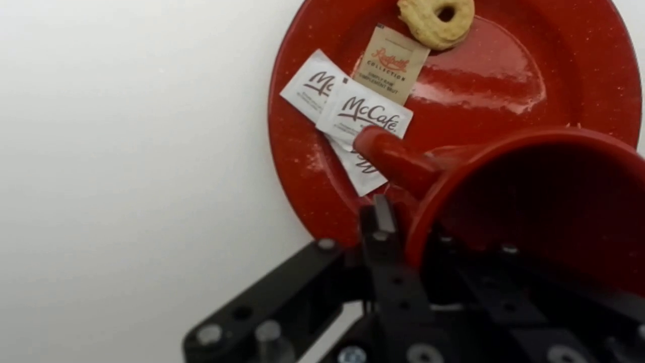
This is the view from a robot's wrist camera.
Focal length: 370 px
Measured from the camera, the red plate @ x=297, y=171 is 26 centimetres away.
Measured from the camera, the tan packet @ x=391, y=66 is 27 centimetres away.
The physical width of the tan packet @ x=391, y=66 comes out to 4 centimetres.
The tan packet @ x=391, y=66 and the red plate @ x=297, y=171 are 10 centimetres apart.
